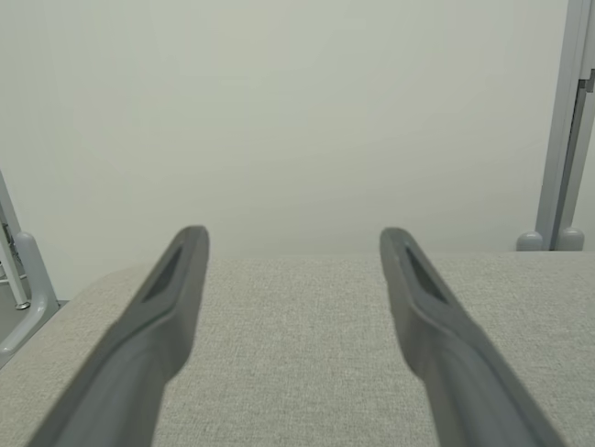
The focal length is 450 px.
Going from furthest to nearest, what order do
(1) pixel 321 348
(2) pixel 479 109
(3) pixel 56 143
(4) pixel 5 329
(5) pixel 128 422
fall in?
(4) pixel 5 329, (3) pixel 56 143, (2) pixel 479 109, (1) pixel 321 348, (5) pixel 128 422

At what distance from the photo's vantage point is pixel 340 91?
2.234ft

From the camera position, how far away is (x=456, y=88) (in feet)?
2.140

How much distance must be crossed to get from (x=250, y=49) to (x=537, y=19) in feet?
1.353

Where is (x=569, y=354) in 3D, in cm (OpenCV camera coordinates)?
(19.7, 9.5, 31.7)

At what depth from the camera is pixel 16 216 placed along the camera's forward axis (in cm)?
88.7

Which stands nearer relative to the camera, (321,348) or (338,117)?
(321,348)

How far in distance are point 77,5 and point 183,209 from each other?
1.203 feet

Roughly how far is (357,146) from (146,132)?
0.357 metres

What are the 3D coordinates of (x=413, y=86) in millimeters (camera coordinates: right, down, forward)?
(175, -207, 662)

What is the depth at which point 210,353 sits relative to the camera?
36.1cm

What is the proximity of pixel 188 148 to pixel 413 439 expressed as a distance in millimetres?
610

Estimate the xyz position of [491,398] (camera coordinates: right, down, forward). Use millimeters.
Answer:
(29, 26, 65)

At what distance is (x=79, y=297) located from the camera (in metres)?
0.497

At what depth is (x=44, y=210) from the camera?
869 mm

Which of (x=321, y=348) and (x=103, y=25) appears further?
(x=103, y=25)

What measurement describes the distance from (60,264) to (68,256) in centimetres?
3.0

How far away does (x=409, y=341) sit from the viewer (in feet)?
0.275

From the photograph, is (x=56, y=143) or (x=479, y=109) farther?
(x=56, y=143)

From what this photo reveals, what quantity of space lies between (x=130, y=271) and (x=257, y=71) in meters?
0.355

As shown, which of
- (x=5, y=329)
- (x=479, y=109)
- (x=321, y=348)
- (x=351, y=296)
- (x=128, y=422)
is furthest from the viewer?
(x=5, y=329)

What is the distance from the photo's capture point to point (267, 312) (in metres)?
0.405

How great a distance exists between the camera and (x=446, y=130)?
0.682 meters
